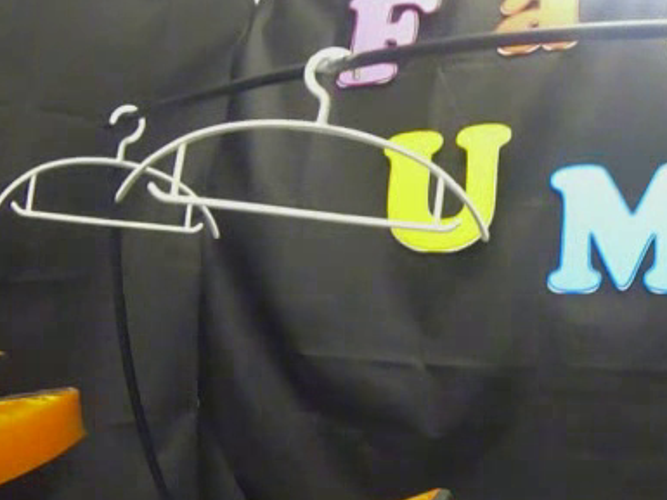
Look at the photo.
Operator: What's the camera depth reading for point (532, 400)? No need to be exact. Reply in plain English.
Robot: In camera coordinates, point (532, 400) has a depth of 40 in.
Operator: What distance is point (418, 372) from the camera at? No need to be exact. Reply in plain English.
Robot: From the viewpoint of this photo, point (418, 372) is 45 in away.
Operator: What's the spatial distance between point (418, 372) and point (387, 289)? No need to be exact. Reply in plain English.
Robot: A straight line from point (418, 372) to point (387, 289) would be 8 in long.
Operator: For this image, determine the depth of point (316, 379). No need to be exact. Reply in plain English.
Robot: From the lens, point (316, 379) is about 49 in away.
